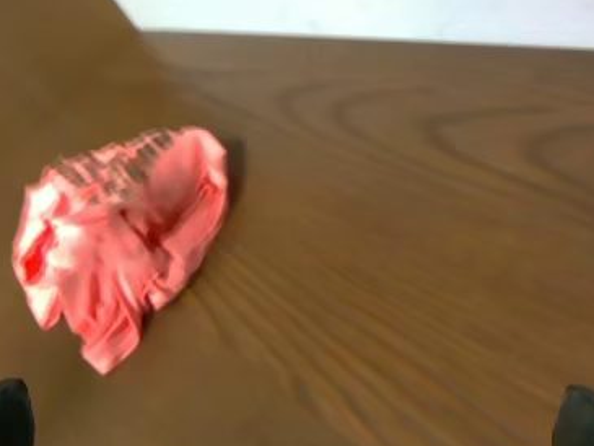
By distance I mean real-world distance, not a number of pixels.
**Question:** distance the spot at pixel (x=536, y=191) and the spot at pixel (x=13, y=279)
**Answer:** 23.0 inches

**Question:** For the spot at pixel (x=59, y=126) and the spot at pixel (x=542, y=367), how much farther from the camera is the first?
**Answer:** About 23.4 inches further away.

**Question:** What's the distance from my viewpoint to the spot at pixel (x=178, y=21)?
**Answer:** That's 33.4 inches.

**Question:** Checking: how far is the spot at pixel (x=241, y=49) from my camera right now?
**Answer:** Depth: 28.3 inches.

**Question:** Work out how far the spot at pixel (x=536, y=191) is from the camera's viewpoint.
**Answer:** It's about 14.2 inches away.

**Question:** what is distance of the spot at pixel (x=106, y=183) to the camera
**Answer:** The depth is 22.9 inches.

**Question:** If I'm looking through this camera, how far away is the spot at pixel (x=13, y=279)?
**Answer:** About 25.0 inches.

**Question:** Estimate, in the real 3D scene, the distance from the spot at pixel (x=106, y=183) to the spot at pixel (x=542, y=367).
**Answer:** The distance is about 18.4 inches.

